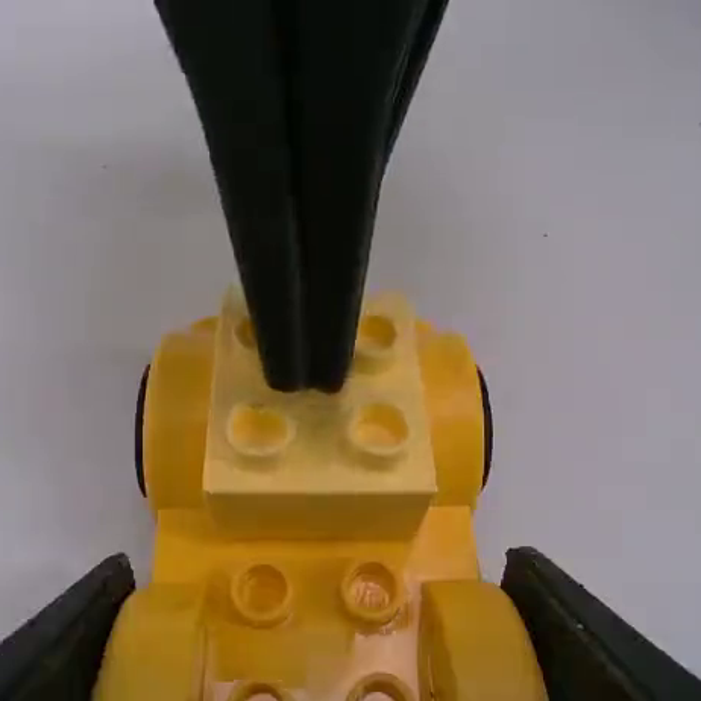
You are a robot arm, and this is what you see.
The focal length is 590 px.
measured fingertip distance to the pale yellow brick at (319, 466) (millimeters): 27
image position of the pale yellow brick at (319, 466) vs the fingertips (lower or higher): higher
